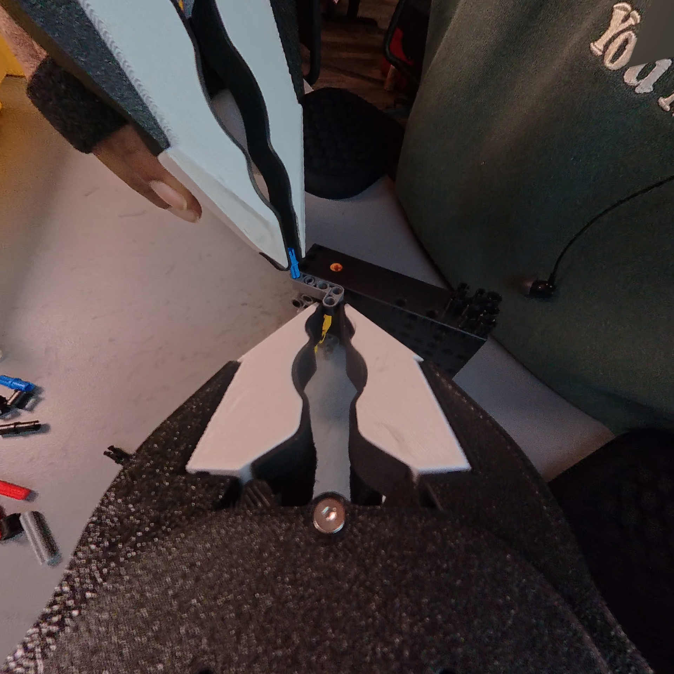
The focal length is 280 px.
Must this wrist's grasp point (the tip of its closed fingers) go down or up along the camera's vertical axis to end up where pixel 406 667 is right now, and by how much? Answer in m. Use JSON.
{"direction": "down", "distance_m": 0.058}

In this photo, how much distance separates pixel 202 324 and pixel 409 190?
217 millimetres

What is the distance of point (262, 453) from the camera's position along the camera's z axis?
6.7 centimetres

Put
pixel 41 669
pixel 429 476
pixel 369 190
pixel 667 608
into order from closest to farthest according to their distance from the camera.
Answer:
pixel 41 669
pixel 429 476
pixel 667 608
pixel 369 190

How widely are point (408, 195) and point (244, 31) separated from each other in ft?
0.65

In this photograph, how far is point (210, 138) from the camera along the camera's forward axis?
0.10 metres

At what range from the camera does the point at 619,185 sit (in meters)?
0.15

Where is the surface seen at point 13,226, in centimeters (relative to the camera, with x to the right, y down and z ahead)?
(-21.4, -7.3, 18.7)

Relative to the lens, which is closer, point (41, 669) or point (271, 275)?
point (41, 669)

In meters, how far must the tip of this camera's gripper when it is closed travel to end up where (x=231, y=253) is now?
0.11

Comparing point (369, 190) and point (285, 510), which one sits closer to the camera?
point (285, 510)

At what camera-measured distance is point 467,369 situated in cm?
21.7

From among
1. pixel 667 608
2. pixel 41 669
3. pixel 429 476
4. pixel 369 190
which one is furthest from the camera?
pixel 369 190

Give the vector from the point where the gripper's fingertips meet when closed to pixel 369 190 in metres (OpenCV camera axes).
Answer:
(0.034, -0.137, 0.140)

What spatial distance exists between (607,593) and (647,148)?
0.736 ft

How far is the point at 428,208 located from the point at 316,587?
268mm

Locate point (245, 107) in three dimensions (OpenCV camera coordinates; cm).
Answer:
(-3.7, -9.3, 11.4)

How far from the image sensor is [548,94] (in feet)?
0.52

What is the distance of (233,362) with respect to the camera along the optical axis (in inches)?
3.80

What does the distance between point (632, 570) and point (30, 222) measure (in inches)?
16.65

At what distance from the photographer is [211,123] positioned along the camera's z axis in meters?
0.10

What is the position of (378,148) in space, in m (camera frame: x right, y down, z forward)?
(0.044, -0.199, 0.298)

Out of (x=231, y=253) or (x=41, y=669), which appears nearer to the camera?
(x=41, y=669)

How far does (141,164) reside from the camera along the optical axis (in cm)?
10.9

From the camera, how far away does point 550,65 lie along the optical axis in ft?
0.51

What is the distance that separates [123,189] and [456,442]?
286 millimetres

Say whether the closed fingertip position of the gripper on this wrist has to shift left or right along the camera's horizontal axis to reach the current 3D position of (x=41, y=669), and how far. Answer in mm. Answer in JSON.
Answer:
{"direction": "left", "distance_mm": 40}
